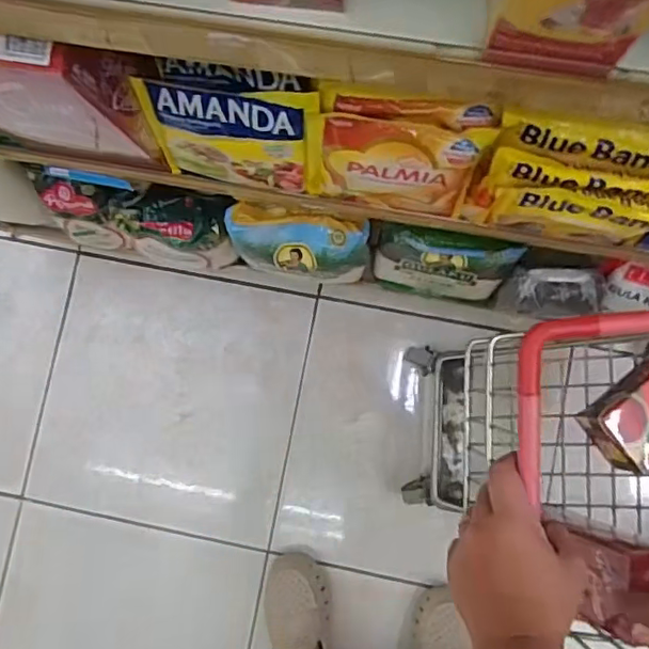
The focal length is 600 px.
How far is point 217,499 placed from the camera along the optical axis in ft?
3.123

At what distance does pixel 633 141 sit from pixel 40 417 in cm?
92.3

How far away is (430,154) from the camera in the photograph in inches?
17.95

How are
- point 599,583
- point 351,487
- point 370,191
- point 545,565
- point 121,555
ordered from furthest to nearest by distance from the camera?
point 121,555
point 351,487
point 370,191
point 599,583
point 545,565

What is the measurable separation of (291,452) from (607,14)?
2.579 ft

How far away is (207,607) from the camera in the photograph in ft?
3.628

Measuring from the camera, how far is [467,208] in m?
0.549

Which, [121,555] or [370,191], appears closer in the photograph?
[370,191]

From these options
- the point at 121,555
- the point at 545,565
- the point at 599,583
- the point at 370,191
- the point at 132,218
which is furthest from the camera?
the point at 121,555

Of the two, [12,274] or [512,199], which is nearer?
[512,199]

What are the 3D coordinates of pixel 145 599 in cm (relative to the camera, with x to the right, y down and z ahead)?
(-32.2, 49.6, 108.4)

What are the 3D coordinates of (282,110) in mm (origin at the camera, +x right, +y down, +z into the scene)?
(-32, -162, 456)

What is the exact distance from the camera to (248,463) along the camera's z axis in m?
0.954

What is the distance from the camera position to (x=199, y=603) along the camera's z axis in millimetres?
1106

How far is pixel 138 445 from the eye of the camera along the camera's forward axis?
3.156ft

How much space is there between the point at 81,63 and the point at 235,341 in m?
0.603

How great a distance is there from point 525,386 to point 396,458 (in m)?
0.574

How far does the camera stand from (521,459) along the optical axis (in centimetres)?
37.4

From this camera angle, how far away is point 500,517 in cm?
36.6

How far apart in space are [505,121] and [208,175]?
0.888 feet

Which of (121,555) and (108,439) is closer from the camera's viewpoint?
(108,439)

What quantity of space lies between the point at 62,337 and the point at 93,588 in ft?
1.455

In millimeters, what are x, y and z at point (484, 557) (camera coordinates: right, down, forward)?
(96, 140, 360)
